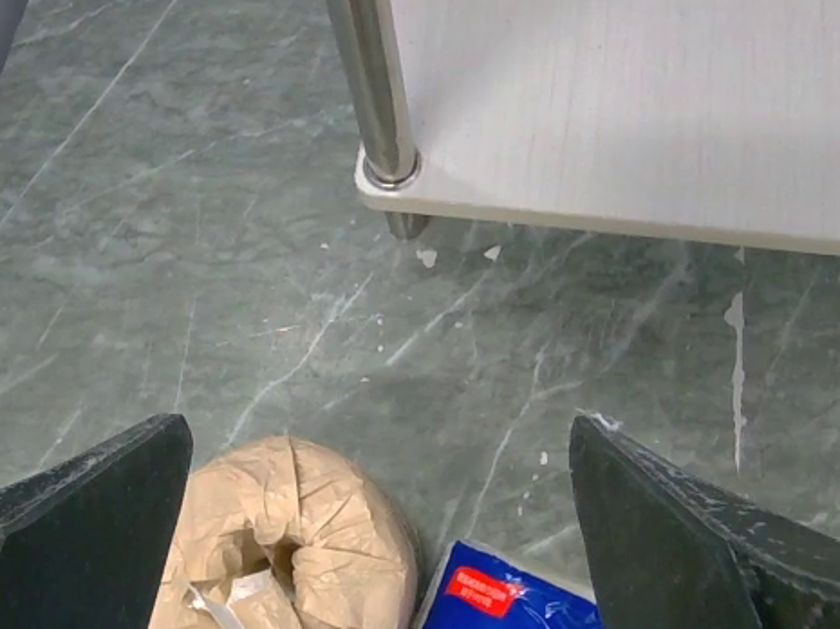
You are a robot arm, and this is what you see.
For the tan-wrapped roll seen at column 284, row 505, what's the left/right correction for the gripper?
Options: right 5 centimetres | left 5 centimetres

left 5 centimetres

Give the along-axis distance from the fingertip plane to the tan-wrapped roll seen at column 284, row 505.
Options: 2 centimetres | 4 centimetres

4 centimetres

